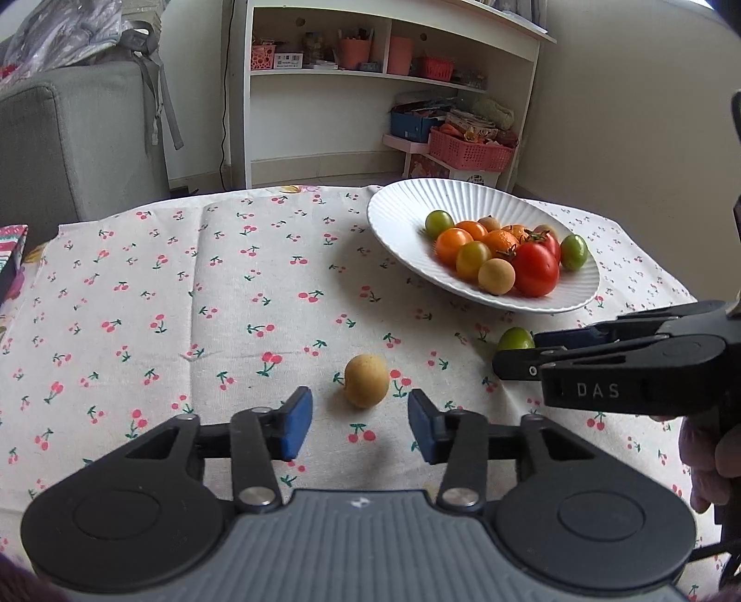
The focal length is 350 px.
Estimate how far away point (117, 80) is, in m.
0.342
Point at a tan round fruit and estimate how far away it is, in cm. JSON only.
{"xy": [366, 373], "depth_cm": 16.6}
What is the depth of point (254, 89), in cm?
95.7
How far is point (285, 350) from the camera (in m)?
0.204
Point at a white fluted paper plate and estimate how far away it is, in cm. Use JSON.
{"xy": [399, 208], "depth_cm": 29.9}
